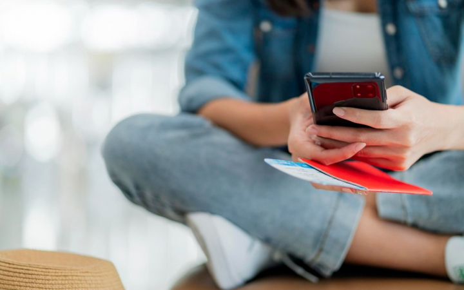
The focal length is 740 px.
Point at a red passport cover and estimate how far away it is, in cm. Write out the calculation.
Location: (367, 176)
Edges: (301, 160), (431, 194)
Apparent size = sqrt((431 - 301)^2 + (194 - 160)^2) = 134 px
Actual size ≈ 13.4 cm
Depth = focal length * actual size / apparent size = 740 * 13.4 / 134 = 74.0 cm
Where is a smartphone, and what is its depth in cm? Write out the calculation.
Location: (344, 95)
Edges: (309, 98), (385, 90)
Apparent size = sqrt((385 - 309)^2 + (98 - 90)^2) = 76 px
Actual size ≈ 7.1 cm
Depth = focal length * actual size / apparent size = 740 * 7.1 / 76 = 69.1 cm
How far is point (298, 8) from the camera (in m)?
1.066
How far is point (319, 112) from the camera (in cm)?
72.5
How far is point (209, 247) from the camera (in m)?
0.891
